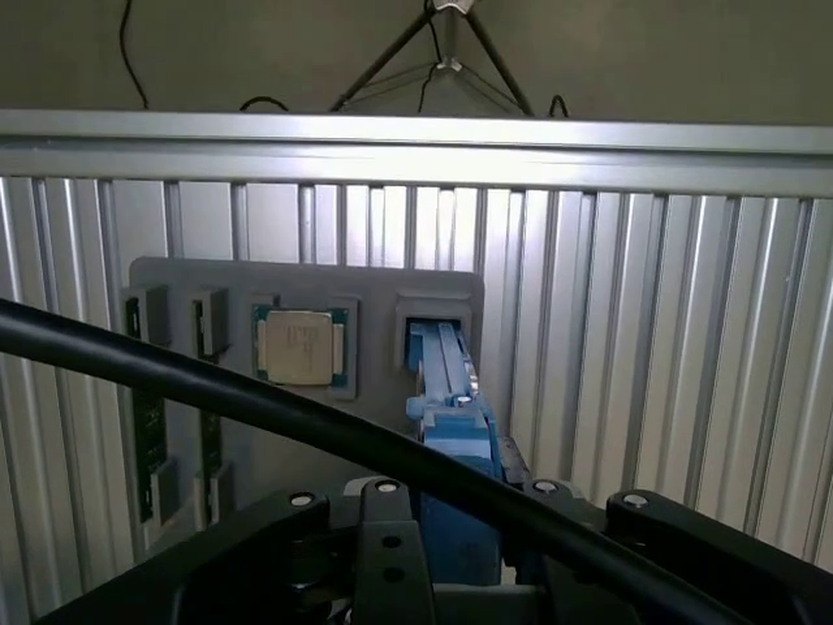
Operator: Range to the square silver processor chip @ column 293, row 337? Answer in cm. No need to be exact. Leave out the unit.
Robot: 29
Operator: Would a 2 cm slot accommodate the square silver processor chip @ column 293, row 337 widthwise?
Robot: No.
